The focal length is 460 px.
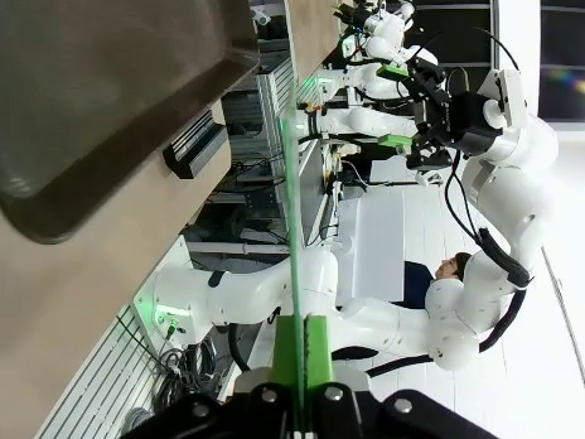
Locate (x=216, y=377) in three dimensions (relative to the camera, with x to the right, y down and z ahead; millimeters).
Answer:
(-218, 451, 1231)

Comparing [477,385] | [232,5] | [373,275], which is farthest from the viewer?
[477,385]

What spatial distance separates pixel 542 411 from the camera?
8.401 ft

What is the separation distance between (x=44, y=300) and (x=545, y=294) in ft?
12.24

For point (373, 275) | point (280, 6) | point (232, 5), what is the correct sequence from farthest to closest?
point (373, 275) → point (280, 6) → point (232, 5)

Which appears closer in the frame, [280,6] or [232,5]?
[232,5]

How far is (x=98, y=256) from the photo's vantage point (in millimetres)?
609

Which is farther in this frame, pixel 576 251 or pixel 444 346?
pixel 576 251

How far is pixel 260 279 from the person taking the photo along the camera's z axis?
3.140ft

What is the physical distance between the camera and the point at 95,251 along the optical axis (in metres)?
0.60

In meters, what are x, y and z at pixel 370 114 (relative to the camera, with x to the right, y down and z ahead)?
(0.334, -0.453, 1.906)

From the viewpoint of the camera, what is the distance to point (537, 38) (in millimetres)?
4911

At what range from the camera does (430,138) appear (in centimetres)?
56.9

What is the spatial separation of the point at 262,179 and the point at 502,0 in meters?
4.63

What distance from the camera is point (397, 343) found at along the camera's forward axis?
933mm

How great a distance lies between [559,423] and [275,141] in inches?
100.56

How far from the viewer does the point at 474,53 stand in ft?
17.45

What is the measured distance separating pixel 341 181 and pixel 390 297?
1.18 m

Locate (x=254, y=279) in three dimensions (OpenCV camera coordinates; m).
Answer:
(-0.082, 0.128, 0.961)

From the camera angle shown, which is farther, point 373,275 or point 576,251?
point 576,251

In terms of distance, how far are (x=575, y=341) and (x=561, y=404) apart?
1.917 feet

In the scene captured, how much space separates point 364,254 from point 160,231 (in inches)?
62.05

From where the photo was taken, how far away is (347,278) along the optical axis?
2.11 meters
